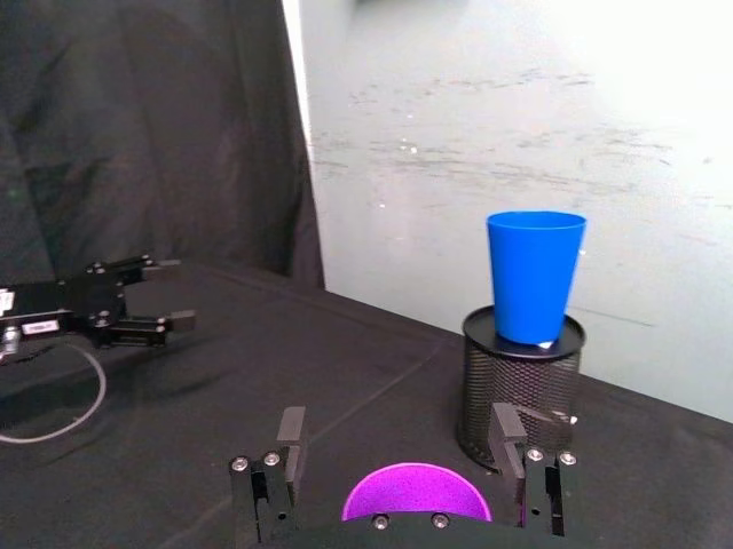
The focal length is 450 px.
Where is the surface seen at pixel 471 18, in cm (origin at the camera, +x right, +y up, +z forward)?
(16.6, 40.3, 70.2)

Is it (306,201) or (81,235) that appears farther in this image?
(306,201)

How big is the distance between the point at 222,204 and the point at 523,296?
0.77m

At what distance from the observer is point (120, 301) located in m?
0.38

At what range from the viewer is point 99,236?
78.1 centimetres

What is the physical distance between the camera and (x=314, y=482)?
1.069ft

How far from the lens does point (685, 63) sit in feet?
1.74

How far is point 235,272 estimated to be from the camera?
0.79 metres

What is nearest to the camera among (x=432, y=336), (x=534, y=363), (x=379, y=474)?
(x=379, y=474)

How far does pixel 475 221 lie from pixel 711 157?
1.137 feet

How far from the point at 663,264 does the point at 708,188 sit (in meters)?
0.11

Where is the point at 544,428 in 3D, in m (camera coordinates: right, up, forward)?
(0.124, -0.106, 0.311)

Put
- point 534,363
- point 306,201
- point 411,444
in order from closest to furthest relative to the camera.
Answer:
point 534,363
point 411,444
point 306,201

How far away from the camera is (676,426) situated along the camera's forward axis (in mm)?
365

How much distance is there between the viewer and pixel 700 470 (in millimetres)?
319

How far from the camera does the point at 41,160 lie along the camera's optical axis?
2.309 feet

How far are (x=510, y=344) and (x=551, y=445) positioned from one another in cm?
8.1

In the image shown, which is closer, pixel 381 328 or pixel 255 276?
pixel 381 328

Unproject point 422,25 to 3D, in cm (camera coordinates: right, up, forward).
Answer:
(9.7, 42.9, 76.9)

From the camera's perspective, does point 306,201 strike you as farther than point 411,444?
Yes

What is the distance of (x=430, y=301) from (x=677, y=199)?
18.66 inches

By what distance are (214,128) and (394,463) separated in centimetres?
76.6

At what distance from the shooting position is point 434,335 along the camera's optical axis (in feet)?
1.76
